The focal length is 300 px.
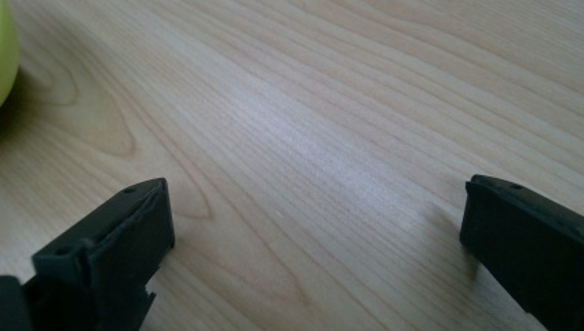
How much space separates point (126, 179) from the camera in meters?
0.107

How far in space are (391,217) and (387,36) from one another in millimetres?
83

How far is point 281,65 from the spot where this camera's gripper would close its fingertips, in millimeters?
53

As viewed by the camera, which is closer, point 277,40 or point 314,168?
point 314,168

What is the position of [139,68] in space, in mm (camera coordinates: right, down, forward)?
(-65, -42, 128)

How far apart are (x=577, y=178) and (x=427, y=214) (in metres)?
0.058

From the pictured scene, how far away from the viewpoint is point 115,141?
0.370ft

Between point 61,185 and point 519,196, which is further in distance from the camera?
point 61,185

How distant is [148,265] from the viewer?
71 millimetres

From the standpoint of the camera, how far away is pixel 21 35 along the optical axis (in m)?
0.136

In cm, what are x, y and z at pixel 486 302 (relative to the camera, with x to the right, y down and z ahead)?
(6.0, 4.2, 9.2)

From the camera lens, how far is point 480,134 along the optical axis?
11.5cm

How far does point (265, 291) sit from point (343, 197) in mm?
40

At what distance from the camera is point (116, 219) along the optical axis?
0.199 ft

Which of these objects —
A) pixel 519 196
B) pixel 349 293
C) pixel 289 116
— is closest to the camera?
pixel 519 196

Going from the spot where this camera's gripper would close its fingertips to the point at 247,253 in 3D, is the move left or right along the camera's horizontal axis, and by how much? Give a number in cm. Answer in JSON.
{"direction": "left", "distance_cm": 2.3}

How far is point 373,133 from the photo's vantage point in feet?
0.376

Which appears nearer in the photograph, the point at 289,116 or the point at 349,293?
the point at 349,293

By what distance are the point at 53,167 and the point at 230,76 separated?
0.244 ft

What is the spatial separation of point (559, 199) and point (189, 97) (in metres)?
0.142

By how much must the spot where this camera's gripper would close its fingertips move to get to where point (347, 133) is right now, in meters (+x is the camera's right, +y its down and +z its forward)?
(0.013, -0.019, 0.002)

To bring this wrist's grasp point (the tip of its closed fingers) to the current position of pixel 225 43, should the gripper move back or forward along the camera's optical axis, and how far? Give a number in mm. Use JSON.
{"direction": "forward", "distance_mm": 21}

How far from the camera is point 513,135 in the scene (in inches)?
4.50

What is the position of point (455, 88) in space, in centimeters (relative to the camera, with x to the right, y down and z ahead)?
(6.8, -3.1, 12.3)

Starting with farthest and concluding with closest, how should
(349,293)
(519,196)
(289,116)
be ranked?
1. (289,116)
2. (349,293)
3. (519,196)

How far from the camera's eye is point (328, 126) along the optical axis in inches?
4.55

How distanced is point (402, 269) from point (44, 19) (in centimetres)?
18.8
